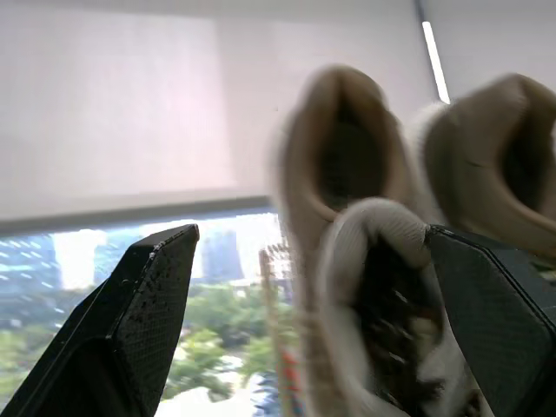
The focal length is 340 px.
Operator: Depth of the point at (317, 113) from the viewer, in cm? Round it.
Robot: Approximately 16 centimeters.
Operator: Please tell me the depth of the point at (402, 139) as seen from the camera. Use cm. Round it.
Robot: The camera is 17 centimeters from the point at (402, 139).
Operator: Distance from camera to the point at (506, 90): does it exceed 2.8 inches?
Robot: yes
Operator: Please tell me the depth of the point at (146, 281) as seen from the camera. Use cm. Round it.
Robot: Roughly 7 centimeters.
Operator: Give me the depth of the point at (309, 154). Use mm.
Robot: 165 millimeters.
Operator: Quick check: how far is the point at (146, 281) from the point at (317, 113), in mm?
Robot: Somewhere around 121 millimeters.
